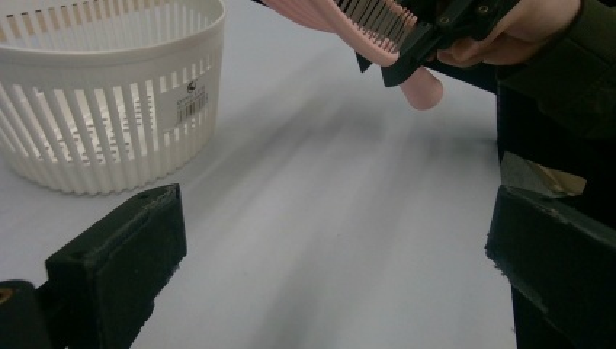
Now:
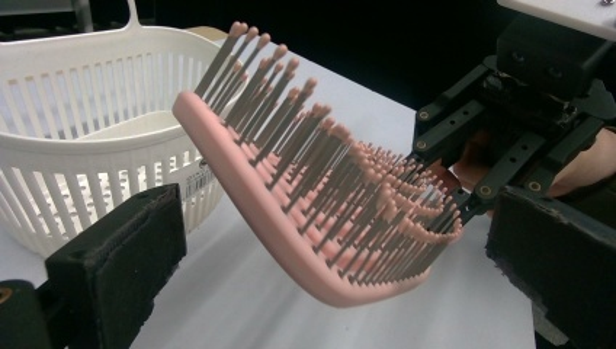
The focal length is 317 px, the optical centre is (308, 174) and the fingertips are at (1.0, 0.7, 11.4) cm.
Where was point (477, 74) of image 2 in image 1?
out of view
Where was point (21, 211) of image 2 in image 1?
[24, 134]
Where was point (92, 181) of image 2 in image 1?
[89, 97]
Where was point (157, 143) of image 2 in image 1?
[148, 59]
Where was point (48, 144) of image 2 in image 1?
[46, 56]
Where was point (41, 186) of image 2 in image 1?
[42, 104]
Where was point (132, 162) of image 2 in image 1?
[125, 78]
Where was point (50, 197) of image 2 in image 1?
[52, 116]
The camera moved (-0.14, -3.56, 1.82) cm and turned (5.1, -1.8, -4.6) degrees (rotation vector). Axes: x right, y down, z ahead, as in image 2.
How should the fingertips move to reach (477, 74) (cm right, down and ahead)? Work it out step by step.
In image 1: out of view, so can't triangulate
Depth ≈ 18.9 cm
Right of the camera = (x − centre x) × depth / focal length = (477 − 308) × 18.9 / 317 = 10.1 cm
Down from the camera = (y − centre y) × depth / focal length = (74 − 174) × 18.9 / 317 = -6.0 cm
Offset = (right, down, depth) − fingertips = (10.1, -6.0, 18.9) − (1.0, 0.7, 11.4) = (9.1, -6.7, 7.5) cm
Between the fingers? no
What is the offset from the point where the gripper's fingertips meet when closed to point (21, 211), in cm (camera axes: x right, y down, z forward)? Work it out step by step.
In image 1: (24, 134)
Lens distortion: small
Corrected for the turn = (24, 134) rotated by (-5.1, 1.8, 4.6) degrees = (47, 142)
Parallax in y = 142 − 211 = -69 px
Pixels from centre = 142 − 174 = -32 px
Depth = (focal length × move down − pixels from centre × move ahead) / parallax = (317 × (-3.56) − (-32) × 1.82) / (-69) = (-1128.52 − (-58.24)) / (-69) = -1070.28 / (-69) = 15.5 cm
Right of the camera ≈ -14.2 cm
Down from the camera ≈ 1.8 cm
Offset = (right, down, depth) − fingertips = (-14.2, 1.8, 15.5) − (1.0, 0.7, 11.4) = (-15.2, 1.1, 4.1) cm
Between the fingers? no
